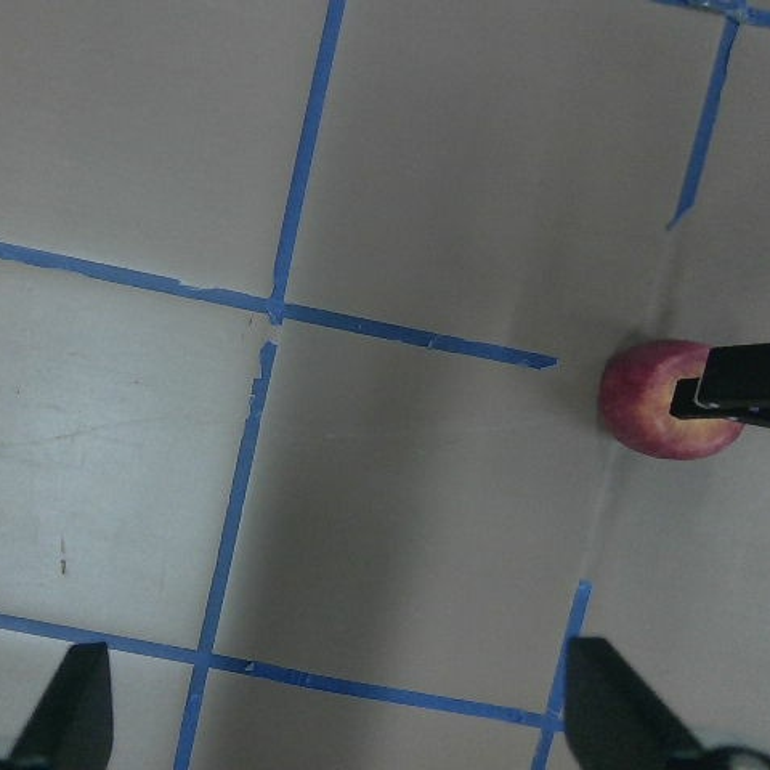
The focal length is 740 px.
fingertip aim correction toward the apple near (644, 372) (millimetres; use signs: + is right and up):
[202, 37]
